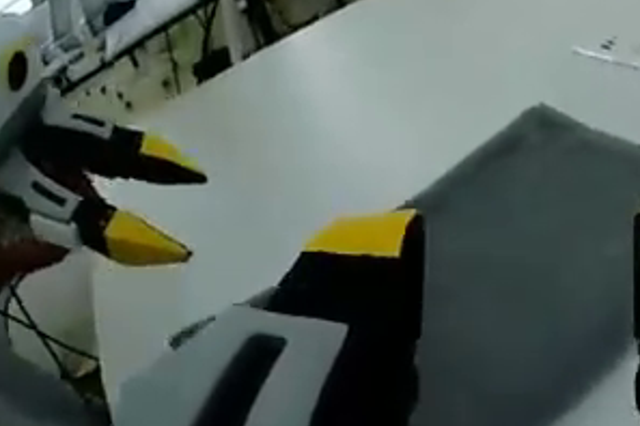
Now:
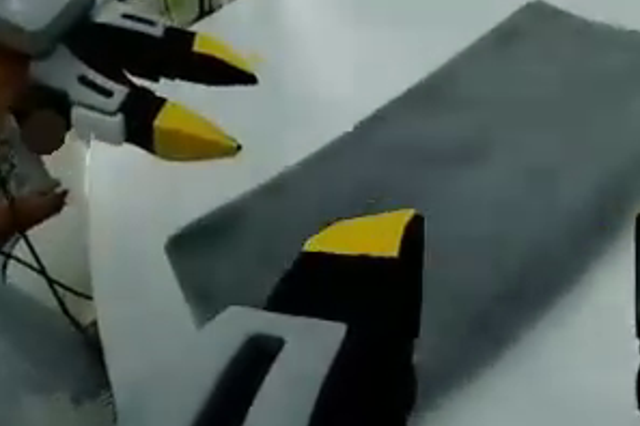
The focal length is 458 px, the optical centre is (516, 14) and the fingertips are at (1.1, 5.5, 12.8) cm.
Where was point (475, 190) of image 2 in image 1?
[475, 310]
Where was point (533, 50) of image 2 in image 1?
[536, 164]
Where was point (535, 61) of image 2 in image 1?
[538, 177]
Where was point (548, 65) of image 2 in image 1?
[551, 183]
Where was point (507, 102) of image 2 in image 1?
[507, 223]
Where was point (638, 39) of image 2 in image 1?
out of view
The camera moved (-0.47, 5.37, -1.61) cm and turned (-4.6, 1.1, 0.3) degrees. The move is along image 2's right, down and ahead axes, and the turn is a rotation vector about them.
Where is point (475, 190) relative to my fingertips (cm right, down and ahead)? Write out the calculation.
In image 1: (475, 310)
Lens distortion: too large to triangulate
Depth by eye ≈ 24.8 cm
Right of the camera ≈ -2.4 cm
Down from the camera ≈ 10.1 cm
From the fingertips = (right, down, depth) - fingertips = (-2.4, 10.1, 24.8) - (1.1, 5.5, 12.8) = (-3.5, 4.6, 12.0) cm
Is that point where the fingertips would close? no
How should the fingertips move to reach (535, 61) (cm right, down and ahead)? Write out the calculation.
In image 1: (538, 177)
Lens distortion: too large to triangulate
Depth by eye ≈ 33.3 cm
Right of the camera = (x - centre x) * depth / focal length = (535 - 516) * 33.3 / 458 = 1.4 cm
Down from the camera = (y - centre y) * depth / focal length = (61 - 14) * 33.3 / 458 = 3.4 cm
From the fingertips = (right, down, depth) - fingertips = (1.4, 3.4, 33.3) - (1.1, 5.5, 12.8) = (0.3, -2.1, 20.5) cm
Is that point where the fingertips would close? no
